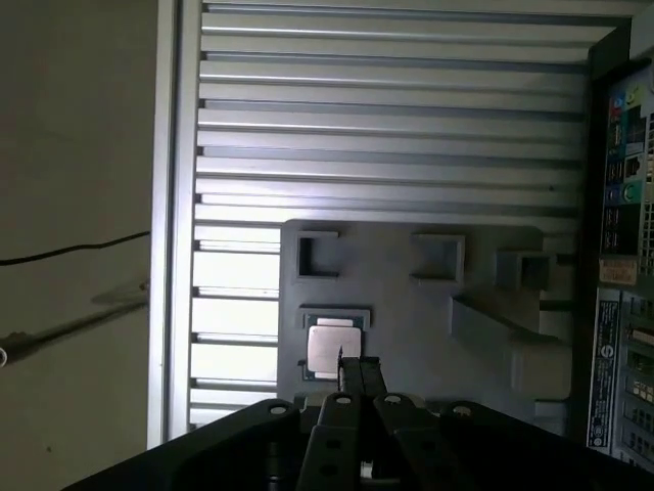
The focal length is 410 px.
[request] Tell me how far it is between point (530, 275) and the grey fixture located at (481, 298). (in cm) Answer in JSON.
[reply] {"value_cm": 4.2}
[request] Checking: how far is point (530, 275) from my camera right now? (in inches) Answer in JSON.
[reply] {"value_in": 12.4}
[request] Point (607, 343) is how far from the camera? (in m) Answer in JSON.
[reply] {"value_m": 0.320}
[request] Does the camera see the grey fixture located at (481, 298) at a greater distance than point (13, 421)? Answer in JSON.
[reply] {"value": false}
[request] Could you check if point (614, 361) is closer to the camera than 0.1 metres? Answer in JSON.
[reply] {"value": false}
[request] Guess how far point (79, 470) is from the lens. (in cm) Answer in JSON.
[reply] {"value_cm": 120.4}
